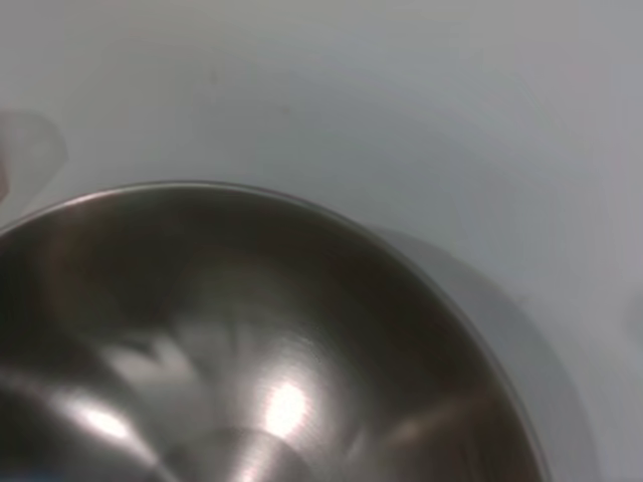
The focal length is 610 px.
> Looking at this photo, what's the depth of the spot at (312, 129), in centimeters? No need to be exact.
Estimated at 27 cm.
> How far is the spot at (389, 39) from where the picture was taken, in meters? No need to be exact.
Estimated at 0.28 m.
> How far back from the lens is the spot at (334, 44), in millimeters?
I'd say 280 mm.
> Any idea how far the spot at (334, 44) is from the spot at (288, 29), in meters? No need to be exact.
approx 0.02 m
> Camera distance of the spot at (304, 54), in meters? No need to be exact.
Close to 0.28 m.
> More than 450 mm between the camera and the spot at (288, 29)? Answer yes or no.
No.
